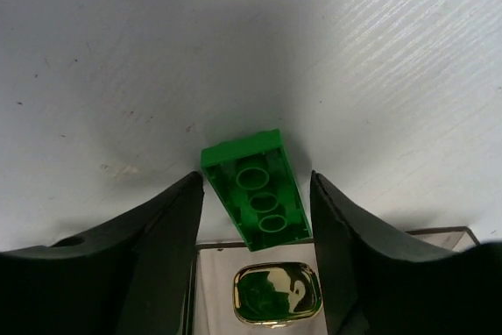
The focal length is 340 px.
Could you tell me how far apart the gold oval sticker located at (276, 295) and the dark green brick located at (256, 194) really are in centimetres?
4.6 centimeters

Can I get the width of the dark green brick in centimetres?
3.1 centimeters

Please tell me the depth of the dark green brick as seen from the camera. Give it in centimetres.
14.2 centimeters

